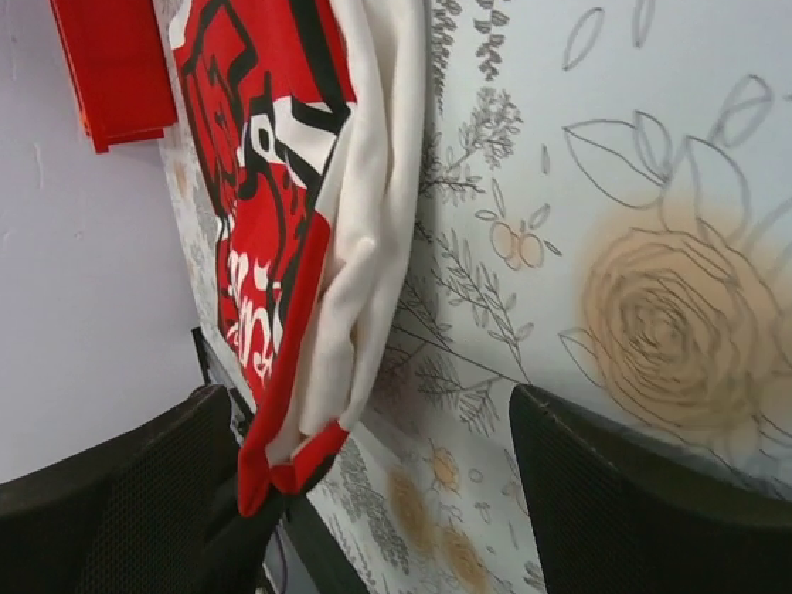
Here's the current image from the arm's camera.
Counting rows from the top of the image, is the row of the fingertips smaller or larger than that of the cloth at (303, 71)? larger
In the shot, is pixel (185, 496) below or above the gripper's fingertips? below
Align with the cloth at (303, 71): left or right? left
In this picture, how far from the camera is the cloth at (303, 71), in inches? 6.2
